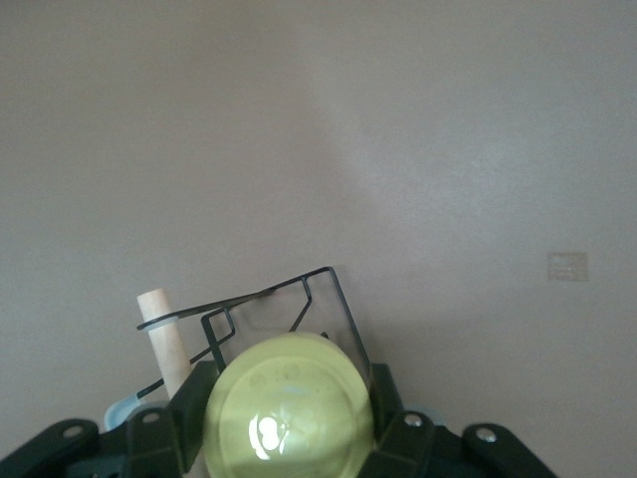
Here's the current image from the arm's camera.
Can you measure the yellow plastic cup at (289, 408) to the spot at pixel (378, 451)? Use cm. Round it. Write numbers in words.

Four centimetres

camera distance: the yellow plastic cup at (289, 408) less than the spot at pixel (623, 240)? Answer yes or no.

Yes

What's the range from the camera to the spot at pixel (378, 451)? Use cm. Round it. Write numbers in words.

Ten centimetres

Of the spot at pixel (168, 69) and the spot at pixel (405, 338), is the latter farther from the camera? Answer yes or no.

No

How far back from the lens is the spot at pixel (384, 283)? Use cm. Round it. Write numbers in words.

Thirty-four centimetres

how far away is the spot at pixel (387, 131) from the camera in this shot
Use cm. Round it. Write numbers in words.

Thirty-four centimetres

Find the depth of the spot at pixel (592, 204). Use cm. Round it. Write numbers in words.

Thirty-one centimetres

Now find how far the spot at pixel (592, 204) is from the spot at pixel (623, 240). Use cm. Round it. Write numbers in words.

Four centimetres

